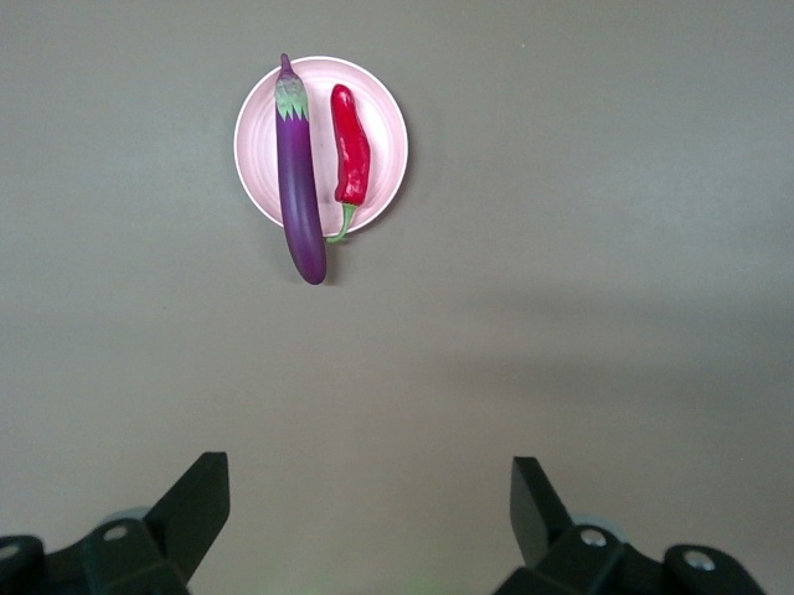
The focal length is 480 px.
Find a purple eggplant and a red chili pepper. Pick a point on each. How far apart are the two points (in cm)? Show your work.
Purple eggplant: pixel (293, 141), depth ~ 51.3 cm
Red chili pepper: pixel (351, 139), depth ~ 53.5 cm
Offset across the image ~ 6.1 cm
Depth offset = 53.5 - 51.3 = 2.2 cm
Distance = sqrt(offset across the image**2 + depth offset**2) = sqrt(6.1**2 + 2.2**2) = 6.5 cm
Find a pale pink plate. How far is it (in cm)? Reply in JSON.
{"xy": [320, 73], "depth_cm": 54.4}
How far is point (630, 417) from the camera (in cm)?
60.4
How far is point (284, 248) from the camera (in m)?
0.588
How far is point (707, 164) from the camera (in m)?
0.559
